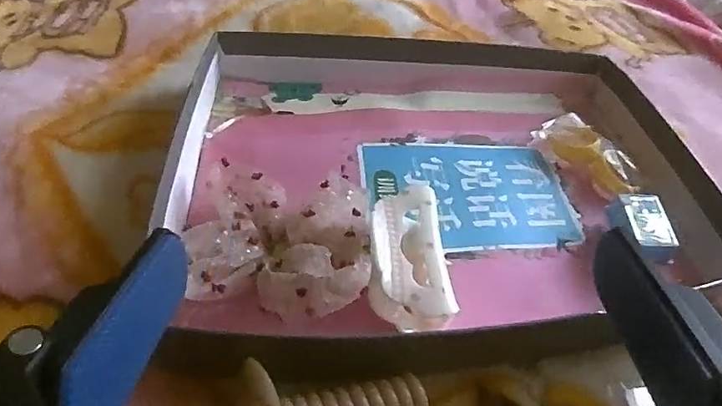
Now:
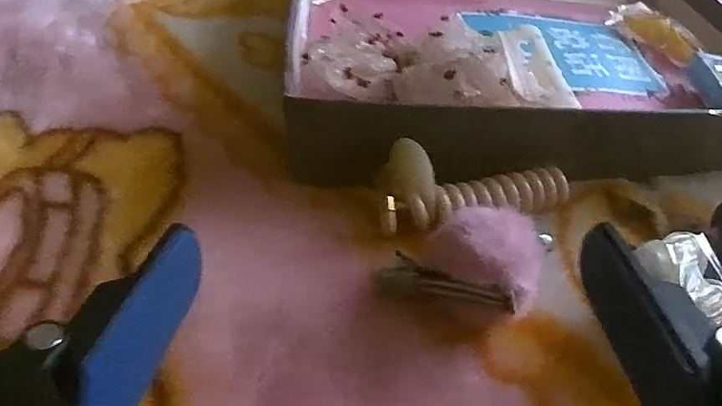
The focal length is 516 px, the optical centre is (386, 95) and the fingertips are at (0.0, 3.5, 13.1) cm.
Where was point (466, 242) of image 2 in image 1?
out of view
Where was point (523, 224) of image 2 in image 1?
out of view
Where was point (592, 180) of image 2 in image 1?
[468, 369]
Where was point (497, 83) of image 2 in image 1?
[357, 292]
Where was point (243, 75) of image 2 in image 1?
[126, 240]
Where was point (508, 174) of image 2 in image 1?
[364, 384]
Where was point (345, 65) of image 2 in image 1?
[202, 268]
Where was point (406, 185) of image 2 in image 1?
[253, 402]
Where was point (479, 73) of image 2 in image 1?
[336, 285]
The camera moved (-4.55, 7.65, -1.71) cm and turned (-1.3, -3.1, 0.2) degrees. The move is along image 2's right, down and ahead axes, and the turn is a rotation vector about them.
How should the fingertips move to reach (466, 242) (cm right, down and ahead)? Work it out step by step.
Same point in image 1: out of view, so can't triangulate
Depth ≈ 14.3 cm
Right of the camera ≈ 2.3 cm
Down from the camera ≈ 4.2 cm
From the fingertips = (right, down, depth) - fingertips = (2.3, 4.2, 14.3) - (0.0, 3.5, 13.1) = (2.3, 0.7, 1.2) cm
If I closed now, would that point be between the fingertips? maybe
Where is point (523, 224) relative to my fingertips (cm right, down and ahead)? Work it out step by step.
Same point in image 1: out of view, so can't triangulate
Depth ≈ 14.9 cm
Right of the camera ≈ 4.2 cm
Down from the camera ≈ 3.9 cm
From the fingertips = (right, down, depth) - fingertips = (4.2, 3.9, 14.9) - (0.0, 3.5, 13.1) = (4.2, 0.4, 1.8) cm
If I closed now, would that point be between the fingertips? no
